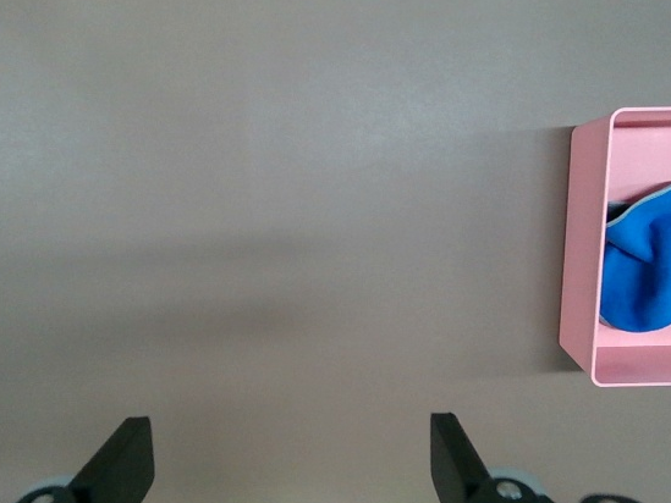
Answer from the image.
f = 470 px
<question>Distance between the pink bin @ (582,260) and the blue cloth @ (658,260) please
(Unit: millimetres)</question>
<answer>They're about 113 mm apart.</answer>
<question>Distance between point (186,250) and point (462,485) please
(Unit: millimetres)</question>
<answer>They're about 571 mm apart.</answer>
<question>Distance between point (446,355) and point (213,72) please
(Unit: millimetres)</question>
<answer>They're about 492 mm apart.</answer>
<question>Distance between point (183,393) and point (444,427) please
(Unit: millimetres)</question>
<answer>They're about 605 mm apart.</answer>
